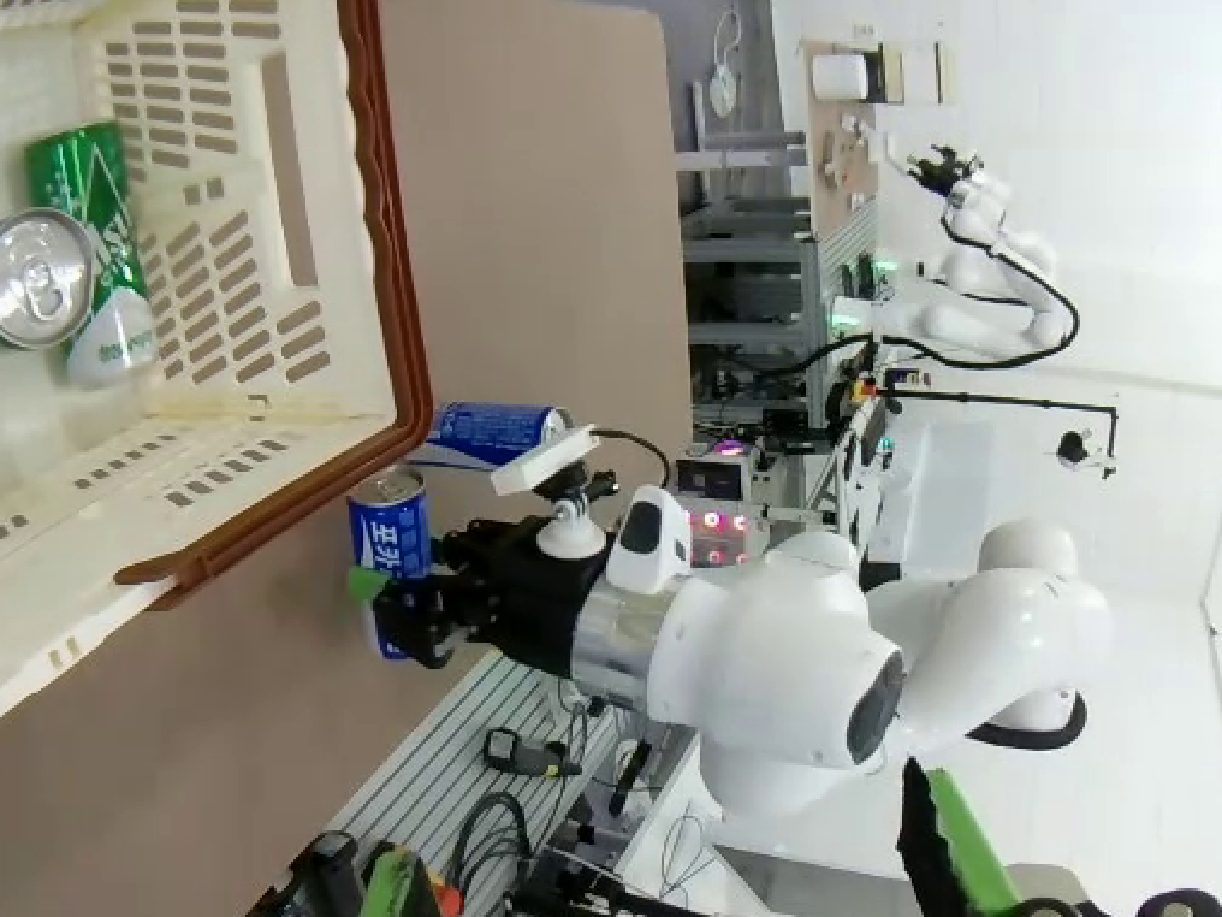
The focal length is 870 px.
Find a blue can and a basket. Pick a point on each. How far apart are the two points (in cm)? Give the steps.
Blue can: pixel (477, 434), depth ≈ 62.5 cm
Basket: pixel (32, 511), depth ≈ 33.6 cm
Offset across the image ≈ 18.3 cm
Depth offset = 62.5 - 33.6 = 28.9 cm
Total distance = sqrt(offset across the image^2 + depth offset^2) = sqrt(18.3^2 + 28.9^2) = 34.2 cm
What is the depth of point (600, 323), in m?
0.919
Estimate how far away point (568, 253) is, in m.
0.835
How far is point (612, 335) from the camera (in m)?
0.953
